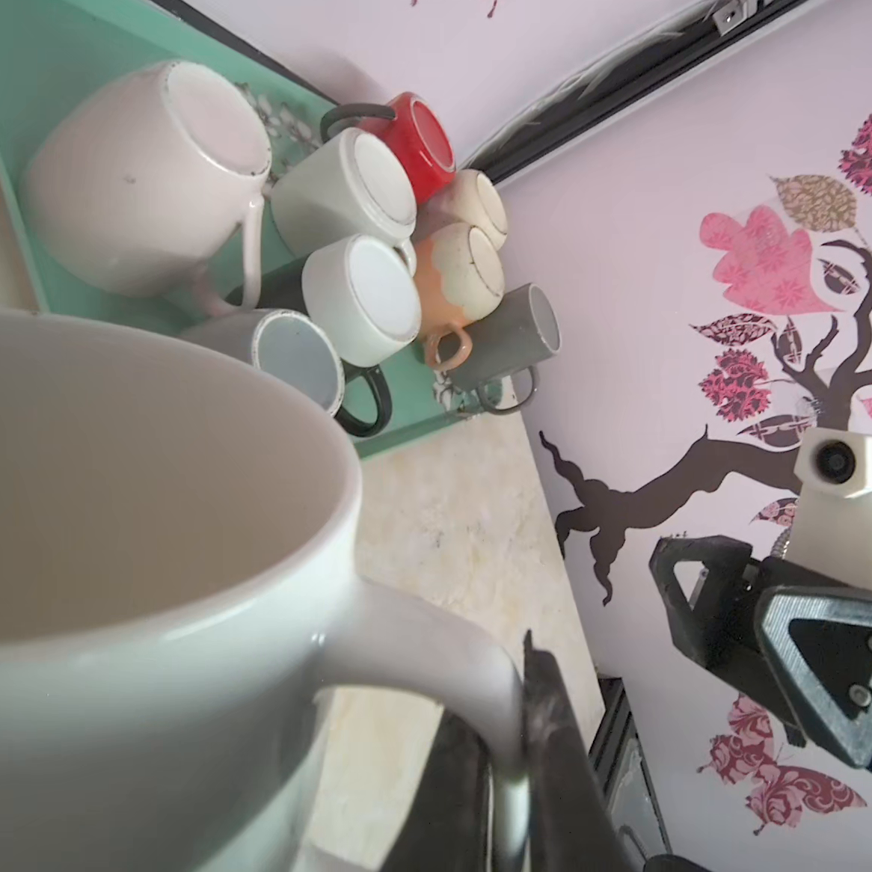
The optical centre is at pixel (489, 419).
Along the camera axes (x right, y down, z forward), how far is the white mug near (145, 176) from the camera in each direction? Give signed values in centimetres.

(-15.6, -9.3, 21.9)

